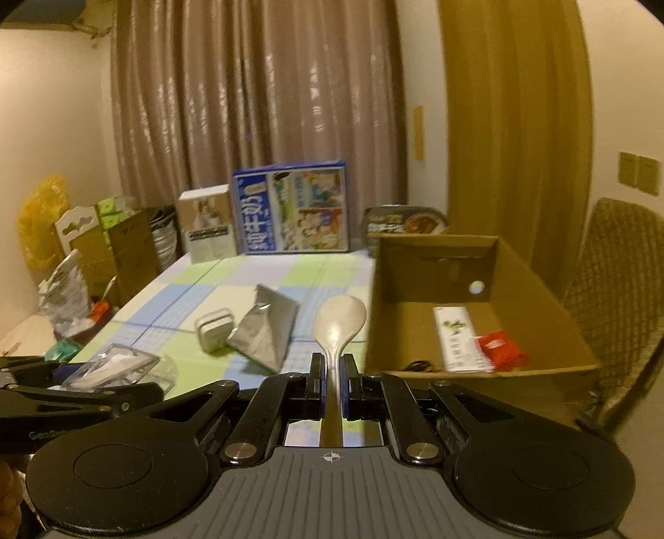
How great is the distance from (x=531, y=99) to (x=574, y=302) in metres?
0.59

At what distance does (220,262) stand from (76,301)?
0.79m

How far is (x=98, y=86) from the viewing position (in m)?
1.31

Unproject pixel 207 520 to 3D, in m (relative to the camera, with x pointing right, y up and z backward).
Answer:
(-0.020, -0.037, -0.036)

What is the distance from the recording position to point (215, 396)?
0.254ft

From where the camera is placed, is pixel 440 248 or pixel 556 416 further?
pixel 440 248

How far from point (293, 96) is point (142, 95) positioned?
97.8 cm

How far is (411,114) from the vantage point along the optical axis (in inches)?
46.86

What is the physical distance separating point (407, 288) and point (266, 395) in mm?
475

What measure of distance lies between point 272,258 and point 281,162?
3.108ft

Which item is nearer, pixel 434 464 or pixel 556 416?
pixel 434 464

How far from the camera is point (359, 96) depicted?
133.6cm

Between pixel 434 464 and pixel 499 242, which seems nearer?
pixel 434 464

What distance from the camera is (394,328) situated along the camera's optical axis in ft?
1.56

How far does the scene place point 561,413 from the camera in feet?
0.68

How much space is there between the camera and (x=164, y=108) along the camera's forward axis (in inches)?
54.92

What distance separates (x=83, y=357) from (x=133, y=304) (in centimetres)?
19.4

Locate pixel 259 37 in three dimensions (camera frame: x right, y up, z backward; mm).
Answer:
(-376, 1325, -1225)

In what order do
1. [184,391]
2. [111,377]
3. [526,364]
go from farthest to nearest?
[184,391]
[526,364]
[111,377]

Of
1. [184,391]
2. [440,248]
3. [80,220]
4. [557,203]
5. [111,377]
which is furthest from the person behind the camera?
[80,220]

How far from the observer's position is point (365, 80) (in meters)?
1.29

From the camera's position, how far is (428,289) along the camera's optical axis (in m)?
0.52

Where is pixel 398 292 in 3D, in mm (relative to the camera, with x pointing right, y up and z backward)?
(117, -8, -536)
